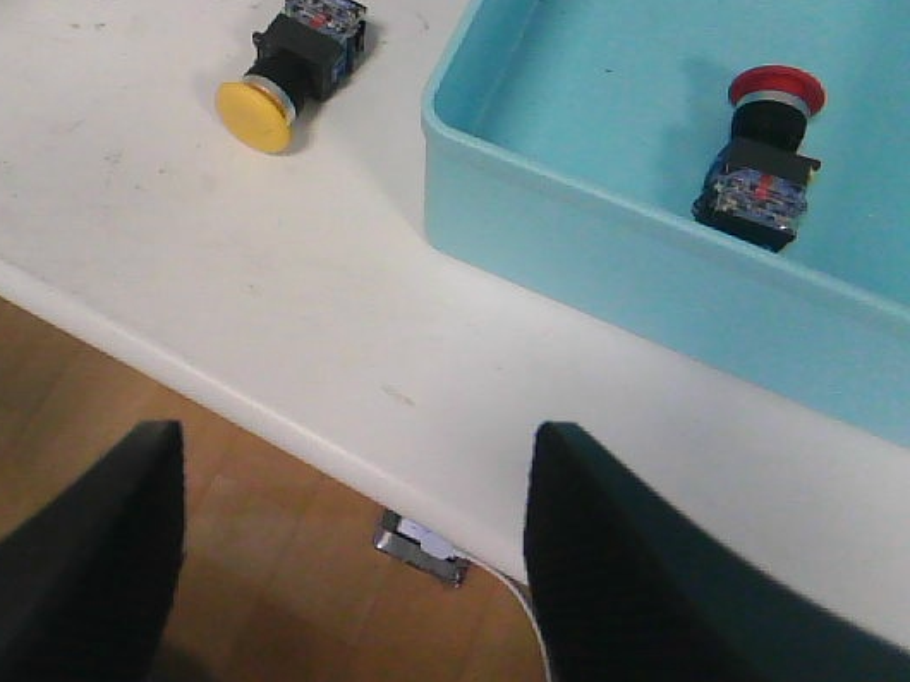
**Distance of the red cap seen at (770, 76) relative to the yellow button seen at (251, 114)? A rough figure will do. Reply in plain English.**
The red cap seen at (770, 76) lies at a distance from the yellow button seen at (251, 114) of about 225 millimeters.

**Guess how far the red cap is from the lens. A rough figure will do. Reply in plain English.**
The camera is separated from the red cap by 369 millimeters.

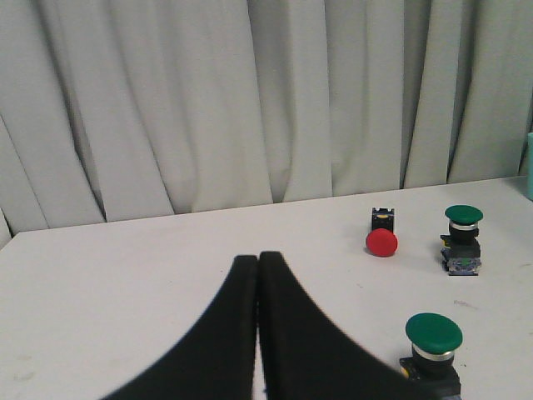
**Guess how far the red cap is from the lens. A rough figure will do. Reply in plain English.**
The camera is separated from the red cap by 512 millimeters.

